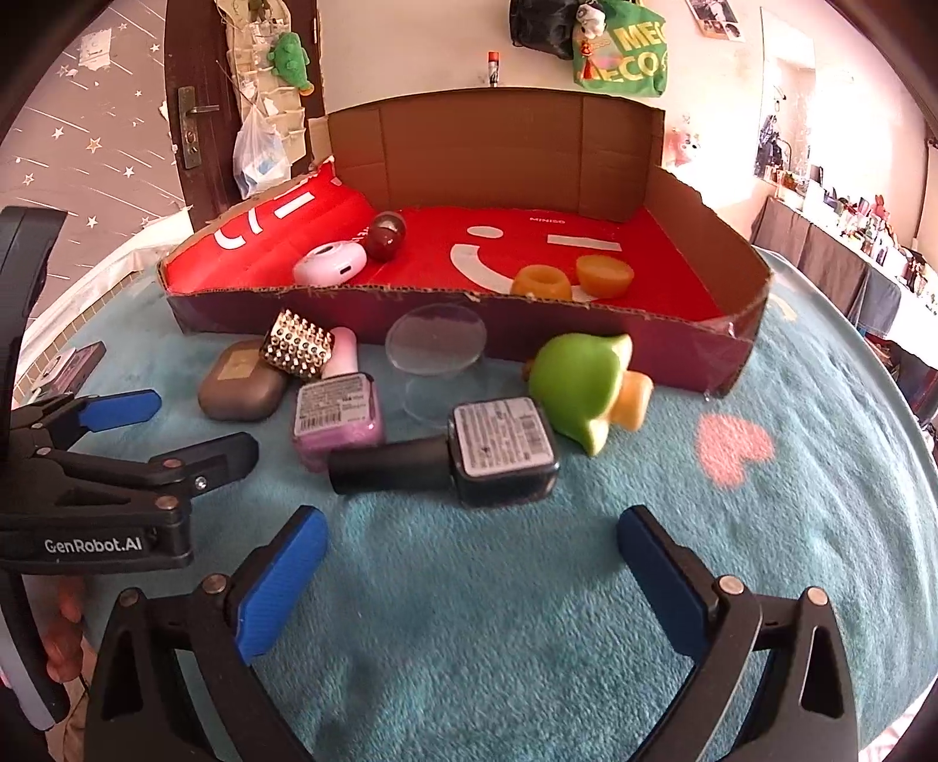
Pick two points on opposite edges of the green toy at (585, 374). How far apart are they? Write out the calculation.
Real size ≈ 3.8 cm
Opposite edges: (562, 335), (614, 423)
Size in pixels = √((614 − 562)² + (423 − 335)²) = 102 px
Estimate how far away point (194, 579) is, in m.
0.094
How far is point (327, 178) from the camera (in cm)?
32.8
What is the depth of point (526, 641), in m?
0.087
